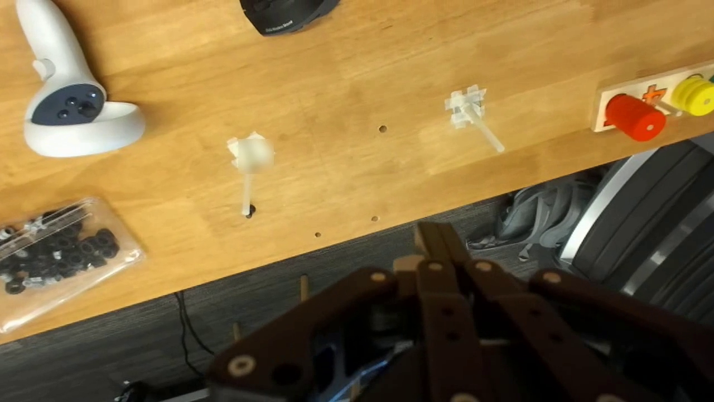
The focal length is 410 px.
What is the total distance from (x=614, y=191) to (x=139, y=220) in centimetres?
98.1

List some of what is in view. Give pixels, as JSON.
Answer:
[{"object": "mouse", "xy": [287, 12]}, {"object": "white controller", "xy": [72, 120]}]

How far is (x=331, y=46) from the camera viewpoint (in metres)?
0.409

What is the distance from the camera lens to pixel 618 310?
0.104 metres

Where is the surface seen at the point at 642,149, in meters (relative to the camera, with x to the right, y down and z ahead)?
(0.380, -0.071, 0.548)

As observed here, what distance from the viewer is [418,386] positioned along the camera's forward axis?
0.270 ft

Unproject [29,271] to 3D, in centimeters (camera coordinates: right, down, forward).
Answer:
(-38.8, 8.0, 48.3)

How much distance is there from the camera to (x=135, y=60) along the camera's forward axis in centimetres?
39.1

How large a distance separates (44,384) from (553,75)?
232.3 centimetres

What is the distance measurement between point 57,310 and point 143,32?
1.383 feet

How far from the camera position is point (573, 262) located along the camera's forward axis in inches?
42.32

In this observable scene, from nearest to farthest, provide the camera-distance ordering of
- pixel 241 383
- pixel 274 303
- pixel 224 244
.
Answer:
1. pixel 241 383
2. pixel 224 244
3. pixel 274 303

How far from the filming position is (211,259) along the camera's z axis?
1.815 ft

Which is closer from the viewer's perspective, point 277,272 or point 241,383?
point 241,383

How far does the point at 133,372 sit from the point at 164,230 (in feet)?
5.652

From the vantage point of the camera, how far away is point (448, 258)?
0.135 meters

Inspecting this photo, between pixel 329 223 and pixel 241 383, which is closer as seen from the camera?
pixel 241 383

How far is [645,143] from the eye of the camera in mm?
542
